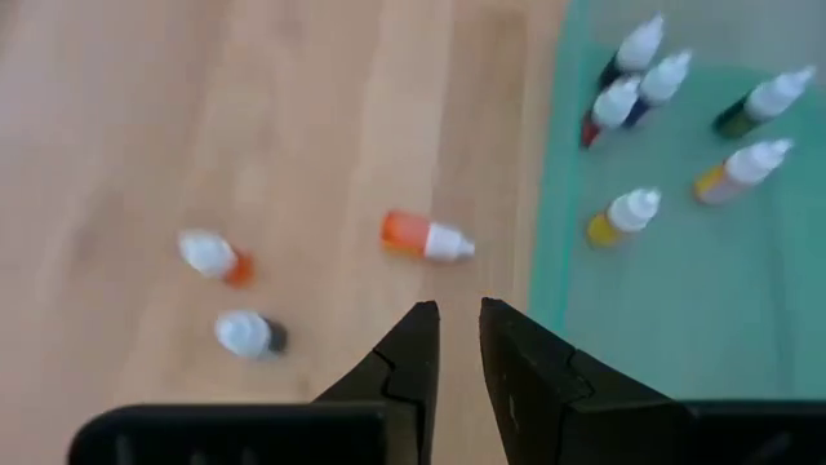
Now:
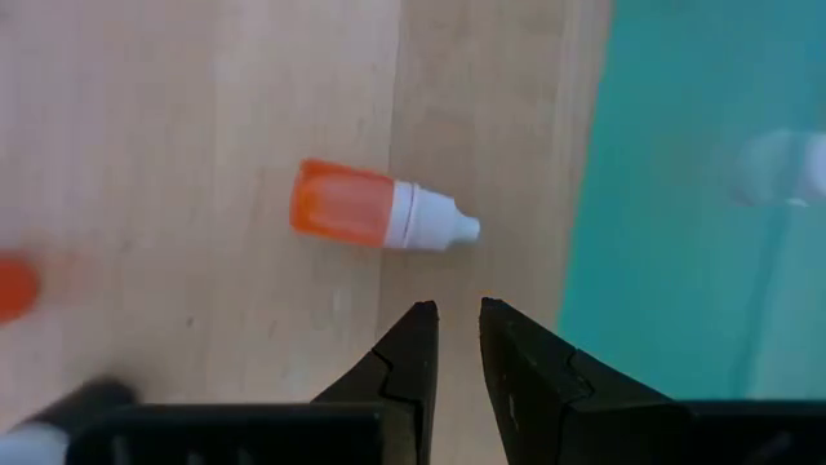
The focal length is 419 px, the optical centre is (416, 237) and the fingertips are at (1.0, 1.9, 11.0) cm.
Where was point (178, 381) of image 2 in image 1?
[316, 332]
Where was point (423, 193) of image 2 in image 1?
[444, 229]
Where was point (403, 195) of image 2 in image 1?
[434, 230]
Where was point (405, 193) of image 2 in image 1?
[435, 228]
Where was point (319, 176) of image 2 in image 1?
[395, 217]
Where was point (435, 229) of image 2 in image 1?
[450, 246]
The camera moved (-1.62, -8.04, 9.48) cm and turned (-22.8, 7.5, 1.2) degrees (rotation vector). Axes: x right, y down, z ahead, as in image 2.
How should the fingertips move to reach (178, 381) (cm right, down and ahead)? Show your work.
Same point in image 1: (316, 332)
Lens distortion: small
Without the rotation = (316, 332) rotated by (22.8, -7.5, -1.2) degrees = (257, 166)
Parallax in y = 166 - 381 = -215 px
Pixels from centre = 166 - 237 = -71 px
Depth = (focal length * move down - pixels from centre * move ahead) / parallax = (419 * (-8.04) - (-71) * 9.48) / (-215) = (-3368.76 - (-673.08)) / (-215) = -2695.68 / (-215) = 12.5 cm
Right of the camera = (x - centre x) * depth / focal length = (178 - 416) * 12.5 / 419 = -7.1 cm
Down from the camera = (y - centre y) * depth / focal length = (381 - 237) * 12.5 / 419 = 4.3 cm
Offset = (right, down, depth) - fingertips = (-7.1, 4.3, 12.5) - (1.0, 1.9, 11.0) = (-8.1, 2.4, 1.5) cm
Between the fingers? no
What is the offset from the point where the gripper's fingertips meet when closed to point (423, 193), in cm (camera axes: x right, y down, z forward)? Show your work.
Same point in image 1: (444, 229)
Lens distortion: small
Without the rotation = (444, 229) rotated by (22.8, -7.5, -1.2) degrees = (386, 51)
Parallax in y = 51 - 193 = -142 px
Pixels from centre = 51 - 237 = -186 px
Depth = (focal length * move down - pixels from centre * move ahead) / parallax = (419 * (-8.04) - (-186) * 9.48) / (-142) = (-3368.76 - (-1763.28)) / (-142) = -1605.48 / (-142) = 11.3 cm
Right of the camera = (x - centre x) * depth / focal length = (423 - 416) * 11.3 / 419 = 0.2 cm
Down from the camera = (y - centre y) * depth / focal length = (193 - 237) * 11.3 / 419 = -1.2 cm
Offset = (right, down, depth) - fingertips = (0.2, -1.2, 11.3) - (1.0, 1.9, 11.0) = (-0.8, -3.1, 0.3) cm
Between the fingers? no
